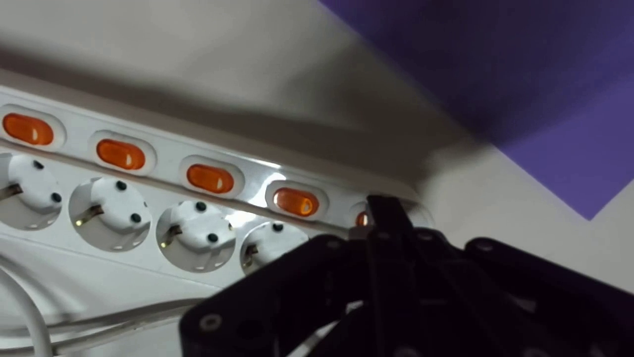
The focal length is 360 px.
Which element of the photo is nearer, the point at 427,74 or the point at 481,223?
the point at 427,74

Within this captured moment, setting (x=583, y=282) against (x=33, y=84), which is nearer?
(x=583, y=282)

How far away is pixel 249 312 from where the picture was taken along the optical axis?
0.088 metres

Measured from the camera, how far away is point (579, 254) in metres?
0.223

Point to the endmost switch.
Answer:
[361,218]

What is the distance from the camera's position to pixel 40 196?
191mm

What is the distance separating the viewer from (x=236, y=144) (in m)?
0.178

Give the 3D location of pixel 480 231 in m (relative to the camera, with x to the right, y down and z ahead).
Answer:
(0.097, 0.031, 0.218)

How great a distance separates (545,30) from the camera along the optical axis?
183 millimetres

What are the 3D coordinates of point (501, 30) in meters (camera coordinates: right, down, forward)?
(0.092, -0.075, 0.183)

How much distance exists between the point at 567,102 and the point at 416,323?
177 mm

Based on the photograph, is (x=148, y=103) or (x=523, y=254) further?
(x=148, y=103)

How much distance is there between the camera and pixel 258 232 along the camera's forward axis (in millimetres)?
193

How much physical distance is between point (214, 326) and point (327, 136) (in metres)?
0.133

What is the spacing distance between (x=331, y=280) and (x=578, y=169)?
0.560 ft

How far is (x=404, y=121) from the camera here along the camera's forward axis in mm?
198

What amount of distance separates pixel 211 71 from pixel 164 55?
0.025m

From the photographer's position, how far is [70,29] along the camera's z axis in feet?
0.607
